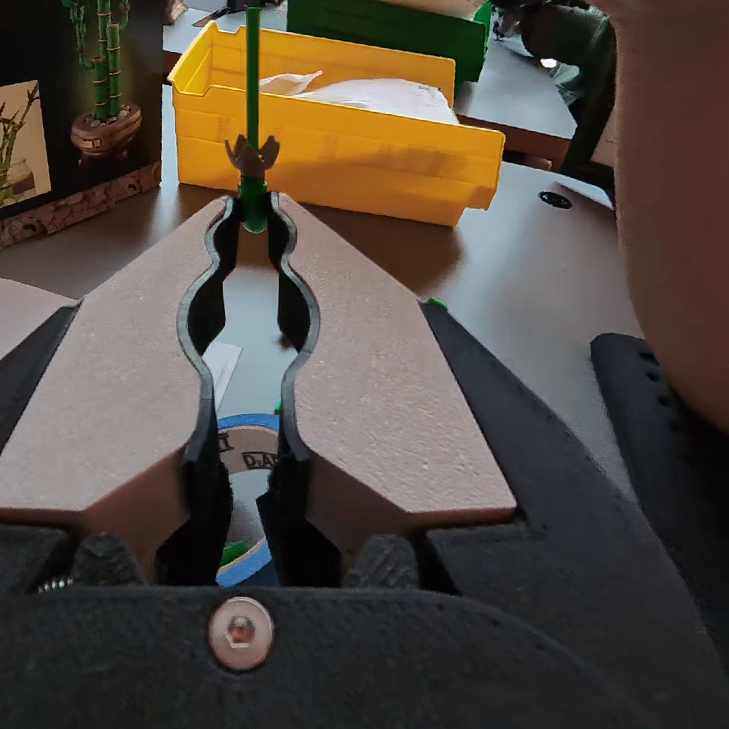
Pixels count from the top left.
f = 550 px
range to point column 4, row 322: 12.2 inches.
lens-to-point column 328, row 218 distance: 19.2 inches.
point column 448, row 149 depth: 17.9 inches.
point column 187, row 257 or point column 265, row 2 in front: Point column 187, row 257.
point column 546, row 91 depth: 34.1 inches.
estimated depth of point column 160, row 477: 2.7 inches.
